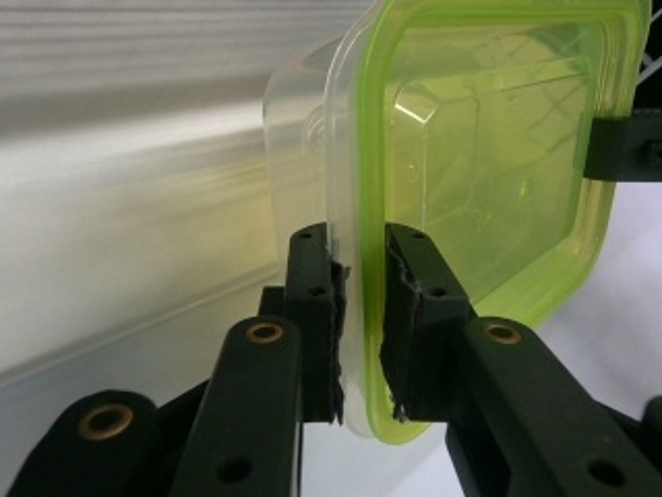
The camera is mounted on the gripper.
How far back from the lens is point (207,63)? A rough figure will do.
about 0.21 m
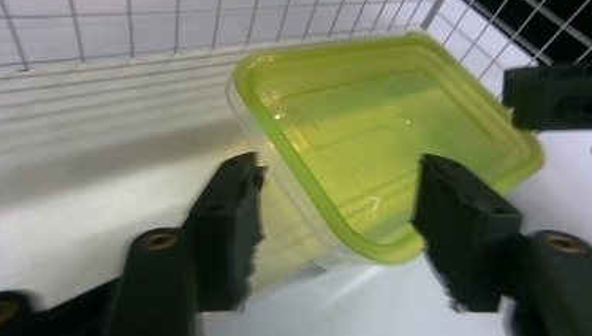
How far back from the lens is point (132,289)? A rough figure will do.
about 0.06 m
